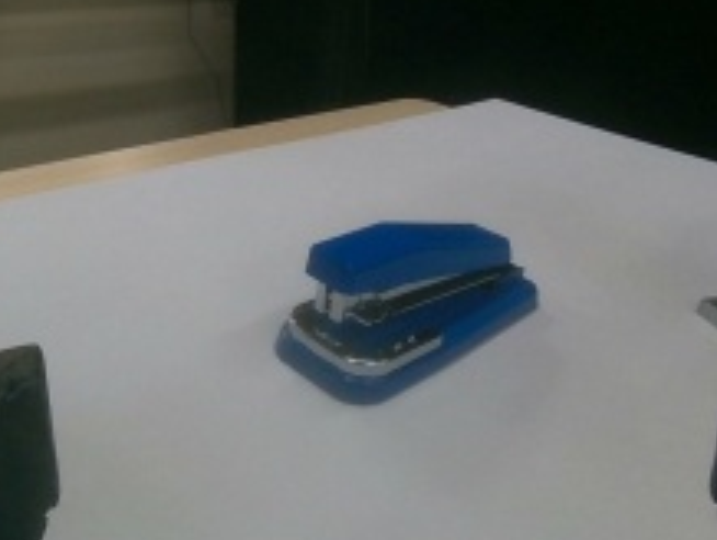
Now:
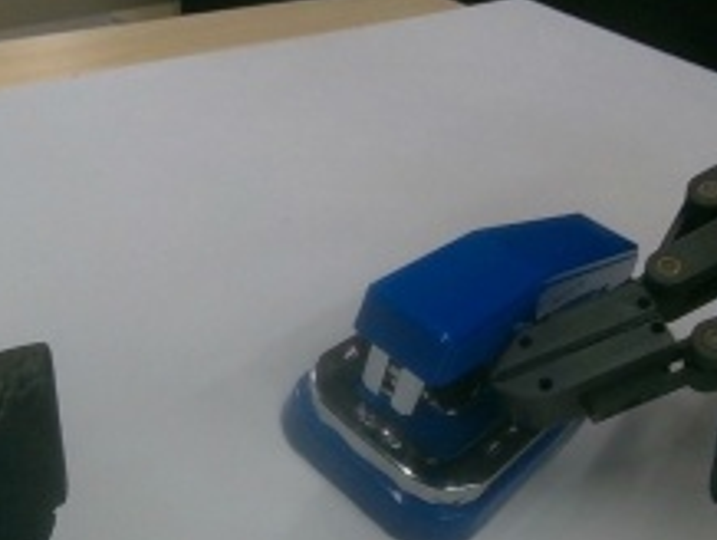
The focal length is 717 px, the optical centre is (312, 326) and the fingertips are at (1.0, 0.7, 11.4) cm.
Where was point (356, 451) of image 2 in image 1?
[316, 353]
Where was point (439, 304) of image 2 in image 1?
[351, 250]
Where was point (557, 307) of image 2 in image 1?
[448, 268]
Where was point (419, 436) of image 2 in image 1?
[353, 340]
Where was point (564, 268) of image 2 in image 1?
[447, 243]
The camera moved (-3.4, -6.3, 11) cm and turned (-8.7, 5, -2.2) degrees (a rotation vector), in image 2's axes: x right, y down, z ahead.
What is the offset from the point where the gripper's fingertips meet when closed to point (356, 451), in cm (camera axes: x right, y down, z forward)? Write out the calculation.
In image 1: (316, 353)
Lens distortion: small
Corrected for the turn = (316, 353) rotated by (8.7, -5, 2.2) degrees = (254, 243)
Parallax in y = 243 - 451 = -208 px
Pixels from centre = 243 - 326 = -83 px
Depth = (focal length * move down - pixels from centre * move ahead) / parallax = (717 * (-6.3) - (-83) * 11) / (-208) = (-4517.1 - (-913)) / (-208) = -3604.1 / (-208) = 17.3 cm
Right of the camera = (x - centre x) * depth / focal length = (356 - 312) * 17.3 / 717 = 1.1 cm
Down from the camera = (y - centre y) * depth / focal length = (451 - 326) * 17.3 / 717 = 3.0 cm
From the fingertips = (right, down, depth) - fingertips = (1.1, 3.0, 17.3) - (1.0, 0.7, 11.4) = (0.1, 2.3, 5.9) cm
Would the fingertips close on that exact spot? no
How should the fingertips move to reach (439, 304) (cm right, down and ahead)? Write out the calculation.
In image 1: (351, 250)
Lens distortion: small
Corrected for the turn = (351, 250) rotated by (8.7, -5, 2.2) degrees = (294, 138)
Parallax in y = 138 - 304 = -166 px
Pixels from centre = 138 - 326 = -188 px
Depth = (focal length * move down - pixels from centre * move ahead) / parallax = (717 * (-6.3) - (-188) * 11) / (-166) = (-4517.1 - (-2068)) / (-166) = -2449.1 / (-166) = 14.8 cm
Right of the camera = (x - centre x) * depth / focal length = (439 - 312) * 14.8 / 717 = 2.6 cm
Down from the camera = (y - centre y) * depth / focal length = (304 - 326) * 14.8 / 717 = -0.5 cm
From the fingertips = (right, down, depth) - fingertips = (2.6, -0.5, 14.8) - (1.0, 0.7, 11.4) = (1.6, -1.2, 3.4) cm
Would the fingertips close on that exact spot? no
